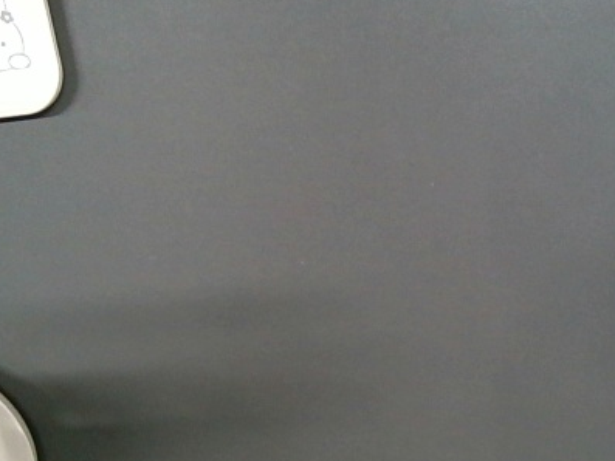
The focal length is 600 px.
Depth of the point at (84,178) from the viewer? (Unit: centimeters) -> 52.2 centimeters
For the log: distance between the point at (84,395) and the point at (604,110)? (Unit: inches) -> 20.2 inches
